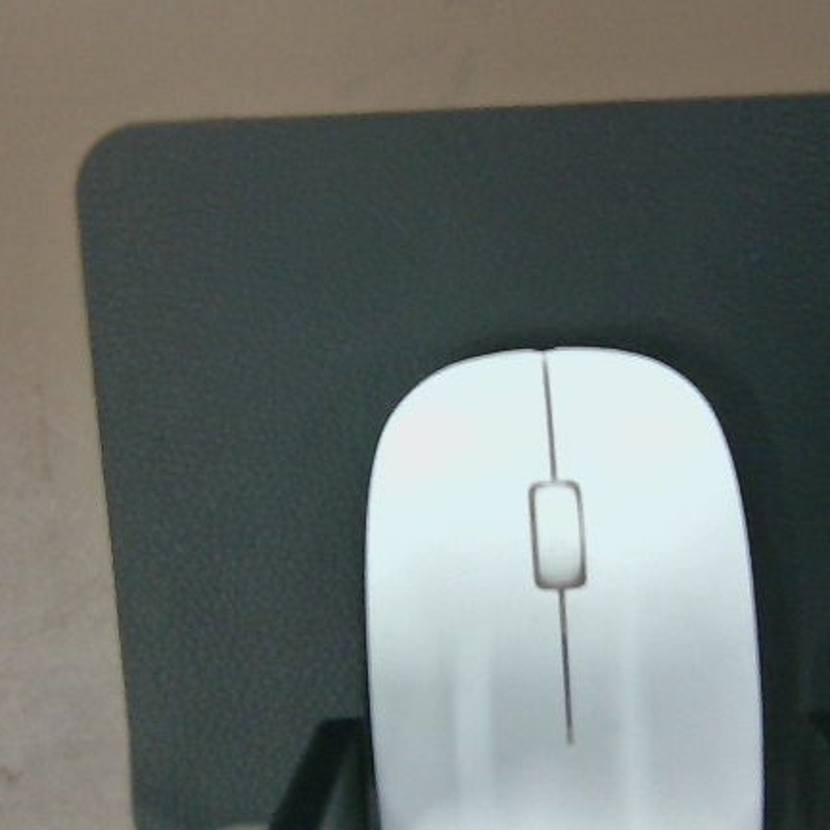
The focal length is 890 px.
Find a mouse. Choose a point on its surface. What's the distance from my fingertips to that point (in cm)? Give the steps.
Where the fingertips would meet: pixel (578, 752), depth ≈ 16.0 cm
Mouse: pixel (566, 706), depth ≈ 13.4 cm
Forward = object depth - fingertip depth = 13.4 - 16.0 = -2.6 cm
Right of the fingertips ≈ -0.4 cm
Down from the fingertips ≈ -1.7 cm
Straight-line distance = sqrt(forward^2 + right^2 + down^2) = sqrt((-2.6)^2 + (-0.4)^2 + (-1.7)^2) = 3.1 cm
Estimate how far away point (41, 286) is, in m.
0.144
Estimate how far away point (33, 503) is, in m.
0.148
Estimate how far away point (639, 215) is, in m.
0.145
